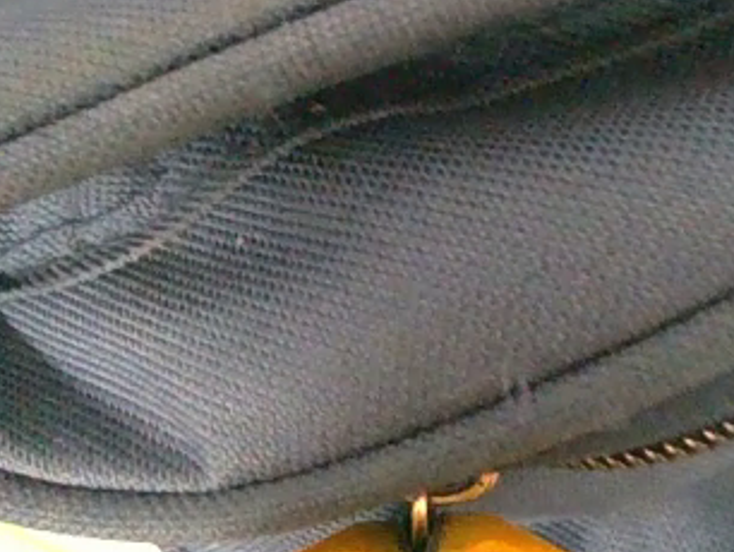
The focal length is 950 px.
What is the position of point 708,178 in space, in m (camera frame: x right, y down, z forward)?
(0.034, -0.010, 0.092)

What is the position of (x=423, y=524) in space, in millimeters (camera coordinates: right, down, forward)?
(6, 24, 91)

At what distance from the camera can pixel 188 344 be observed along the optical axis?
9.9cm

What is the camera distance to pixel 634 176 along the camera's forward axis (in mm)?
93

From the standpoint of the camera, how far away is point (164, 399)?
99 millimetres

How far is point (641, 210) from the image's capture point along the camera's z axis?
9.3cm

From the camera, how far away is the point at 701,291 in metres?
0.091

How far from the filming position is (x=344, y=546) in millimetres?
86

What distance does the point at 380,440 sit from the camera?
0.315ft

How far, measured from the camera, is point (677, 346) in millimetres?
92

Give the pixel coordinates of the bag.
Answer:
[452,138]
